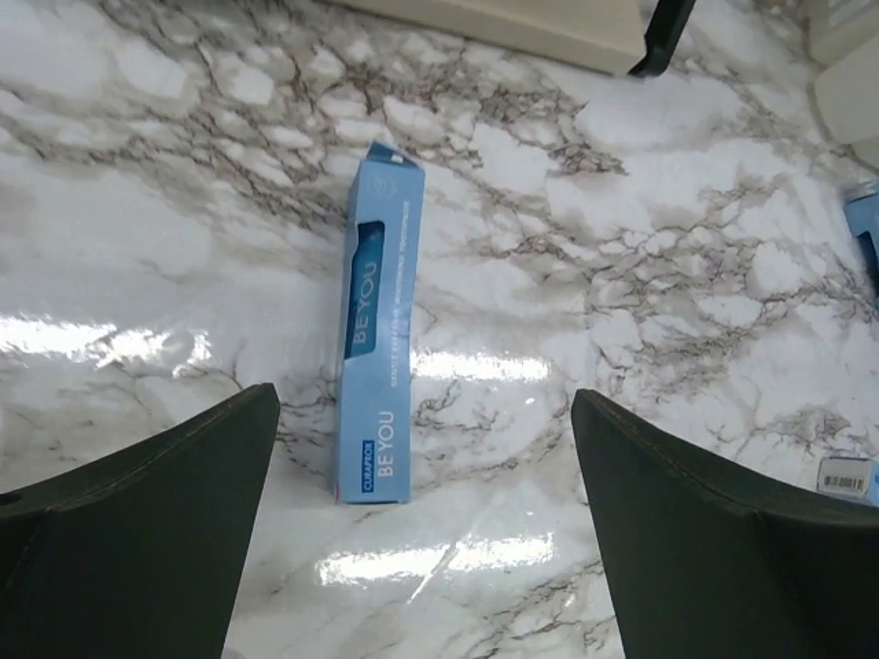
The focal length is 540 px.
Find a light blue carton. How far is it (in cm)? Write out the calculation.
Location: (386, 198)
Endpoints: (371, 502), (387, 147)
Size in pixels = sqrt((387 - 371)**2 + (502 - 147)**2) = 355 px
Physical size ~ 16.7 cm
Distance from the camera = focal length * physical size / size in pixels = 540 * 16.7 / 355 = 25.4 cm
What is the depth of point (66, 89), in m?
0.237
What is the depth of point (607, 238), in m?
0.370
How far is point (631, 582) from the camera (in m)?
0.104
